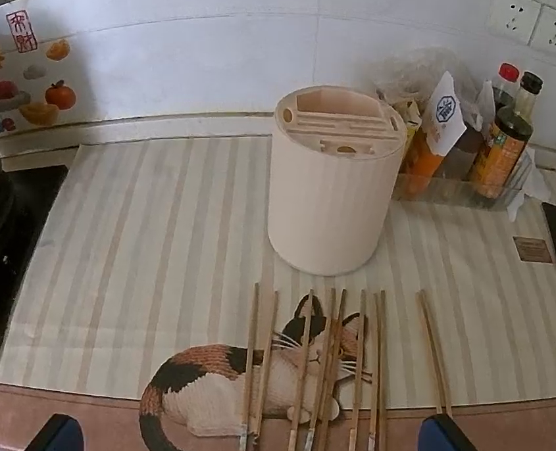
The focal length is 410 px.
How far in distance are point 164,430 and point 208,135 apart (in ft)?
1.66

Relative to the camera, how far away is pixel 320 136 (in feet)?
1.33

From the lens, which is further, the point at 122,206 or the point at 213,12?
the point at 122,206

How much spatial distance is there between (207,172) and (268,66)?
0.20 meters

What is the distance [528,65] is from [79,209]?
0.80 metres

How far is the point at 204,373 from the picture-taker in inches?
17.20

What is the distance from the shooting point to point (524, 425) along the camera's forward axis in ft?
1.32

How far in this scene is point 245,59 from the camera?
60.7 centimetres

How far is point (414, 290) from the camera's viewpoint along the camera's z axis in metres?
0.52

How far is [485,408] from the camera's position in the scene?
418 millimetres

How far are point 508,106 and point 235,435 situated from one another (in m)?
0.60

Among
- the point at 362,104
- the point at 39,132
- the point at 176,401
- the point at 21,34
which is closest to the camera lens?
the point at 176,401

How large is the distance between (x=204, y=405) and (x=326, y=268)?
0.23 m

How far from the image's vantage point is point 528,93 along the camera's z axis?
0.48m

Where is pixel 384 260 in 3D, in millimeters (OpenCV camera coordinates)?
(151, 46, 553)

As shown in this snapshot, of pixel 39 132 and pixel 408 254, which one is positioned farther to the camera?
pixel 39 132

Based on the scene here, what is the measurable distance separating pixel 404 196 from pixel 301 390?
1.149 ft

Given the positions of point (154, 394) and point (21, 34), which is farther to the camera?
point (21, 34)

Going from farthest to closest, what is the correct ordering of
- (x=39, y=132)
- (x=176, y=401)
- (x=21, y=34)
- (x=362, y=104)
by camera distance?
(x=39, y=132) > (x=21, y=34) > (x=362, y=104) > (x=176, y=401)

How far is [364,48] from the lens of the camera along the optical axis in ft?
1.93

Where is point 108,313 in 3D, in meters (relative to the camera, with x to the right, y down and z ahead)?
(-0.221, 0.110, 0.479)

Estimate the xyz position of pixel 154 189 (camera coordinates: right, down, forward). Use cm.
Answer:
(-19.6, -6.1, 62.1)

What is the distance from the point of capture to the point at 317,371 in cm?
44.6
